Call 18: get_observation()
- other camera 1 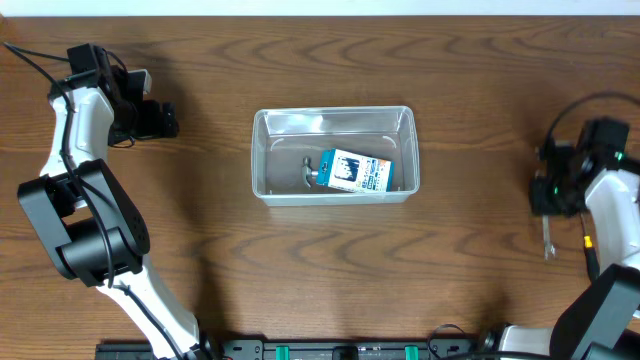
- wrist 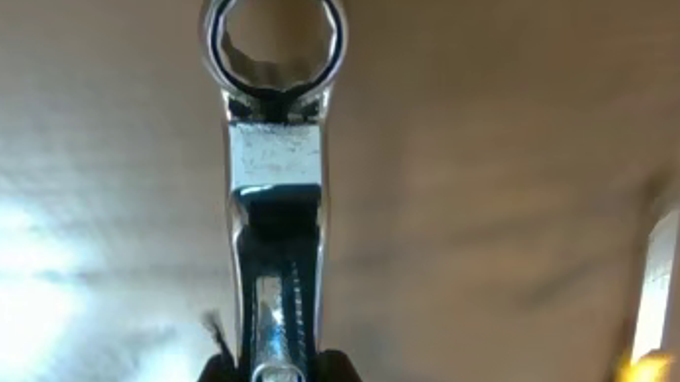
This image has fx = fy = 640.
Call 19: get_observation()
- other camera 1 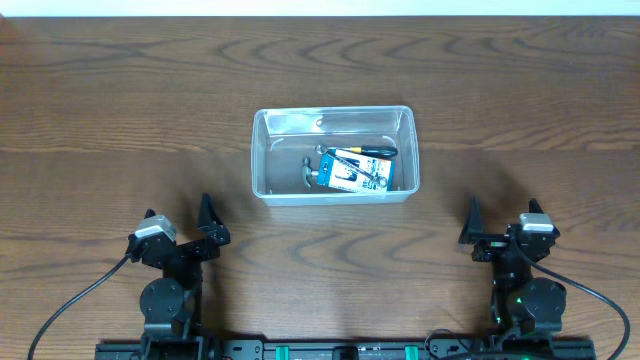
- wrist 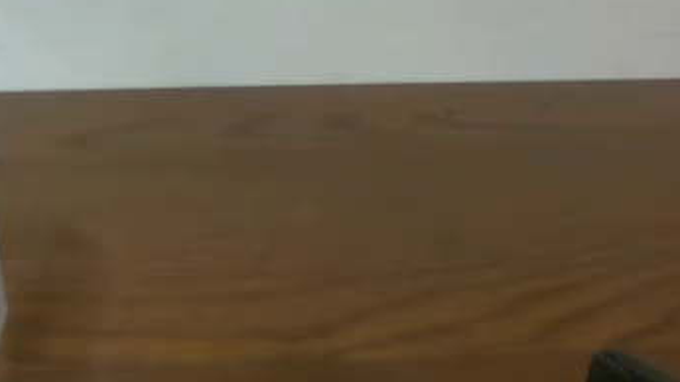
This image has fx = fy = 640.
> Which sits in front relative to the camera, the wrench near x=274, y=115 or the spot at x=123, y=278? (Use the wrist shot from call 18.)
the wrench near x=274, y=115
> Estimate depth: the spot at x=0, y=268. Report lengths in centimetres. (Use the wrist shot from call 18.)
15.9 cm
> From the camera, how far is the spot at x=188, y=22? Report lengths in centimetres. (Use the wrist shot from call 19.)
56.6 cm
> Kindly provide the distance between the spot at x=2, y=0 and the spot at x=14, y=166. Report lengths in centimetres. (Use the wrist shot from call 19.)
17.0 cm
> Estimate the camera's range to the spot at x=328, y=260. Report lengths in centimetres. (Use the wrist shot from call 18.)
17.5 cm
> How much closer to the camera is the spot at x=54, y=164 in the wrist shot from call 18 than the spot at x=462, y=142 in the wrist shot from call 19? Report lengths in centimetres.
38.3 cm
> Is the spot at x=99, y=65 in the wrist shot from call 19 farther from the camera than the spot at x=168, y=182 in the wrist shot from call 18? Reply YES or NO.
YES
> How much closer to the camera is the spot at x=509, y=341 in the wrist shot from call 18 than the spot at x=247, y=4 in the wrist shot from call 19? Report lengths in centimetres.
37.0 cm
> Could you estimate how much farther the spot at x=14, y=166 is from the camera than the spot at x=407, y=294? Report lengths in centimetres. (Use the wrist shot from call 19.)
9.1 cm
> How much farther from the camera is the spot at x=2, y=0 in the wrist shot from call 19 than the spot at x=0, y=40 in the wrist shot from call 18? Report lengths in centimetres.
38.9 cm
